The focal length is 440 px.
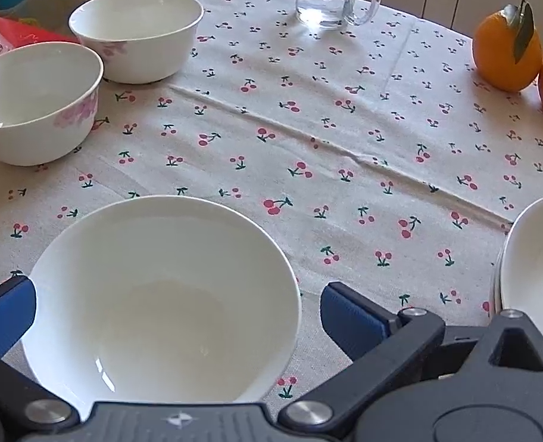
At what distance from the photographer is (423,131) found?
340 mm

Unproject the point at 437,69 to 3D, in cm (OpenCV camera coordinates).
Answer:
(17.4, -14.6, 41.0)

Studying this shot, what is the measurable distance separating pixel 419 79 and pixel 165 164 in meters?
0.255

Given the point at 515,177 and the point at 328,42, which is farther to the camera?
the point at 328,42

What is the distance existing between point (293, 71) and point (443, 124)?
0.453 ft

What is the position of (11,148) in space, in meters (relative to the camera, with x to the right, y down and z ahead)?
(-0.161, -0.044, 0.241)

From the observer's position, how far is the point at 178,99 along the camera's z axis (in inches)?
13.17

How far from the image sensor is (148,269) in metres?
0.205

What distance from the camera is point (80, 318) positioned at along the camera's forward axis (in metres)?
0.189

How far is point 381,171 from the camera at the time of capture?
305 millimetres

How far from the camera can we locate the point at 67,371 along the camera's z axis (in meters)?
0.157

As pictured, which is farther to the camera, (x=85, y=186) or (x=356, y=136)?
(x=356, y=136)

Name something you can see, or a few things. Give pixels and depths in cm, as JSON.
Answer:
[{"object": "cherry-print counter", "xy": [314, 141], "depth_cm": 31.5}]

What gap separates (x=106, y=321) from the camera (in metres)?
0.202

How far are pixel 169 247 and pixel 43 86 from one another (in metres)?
0.195

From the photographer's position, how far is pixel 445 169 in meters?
0.315

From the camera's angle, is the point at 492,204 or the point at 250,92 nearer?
the point at 492,204

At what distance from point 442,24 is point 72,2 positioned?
1.406 meters
